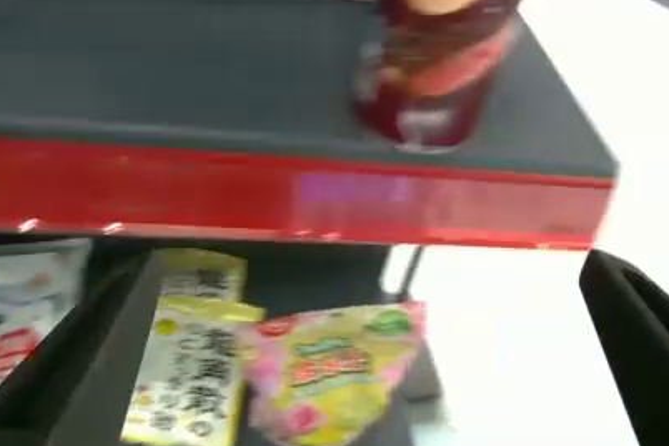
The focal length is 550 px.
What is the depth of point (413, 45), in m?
0.225
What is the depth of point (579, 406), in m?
1.353
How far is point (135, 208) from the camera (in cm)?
24.7
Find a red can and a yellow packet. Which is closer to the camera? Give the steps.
Red can: at (425, 77), depth ≈ 23.3 cm
Yellow packet: at (185, 406), depth ≈ 59.3 cm
Compare the depths: 23.3 < 59.3
Answer: red can
